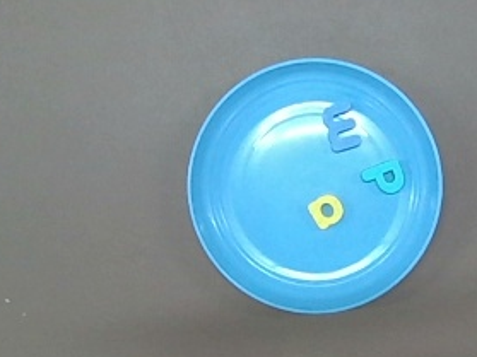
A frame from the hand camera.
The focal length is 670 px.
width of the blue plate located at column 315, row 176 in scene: 195 mm
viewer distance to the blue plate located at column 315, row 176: 530 mm
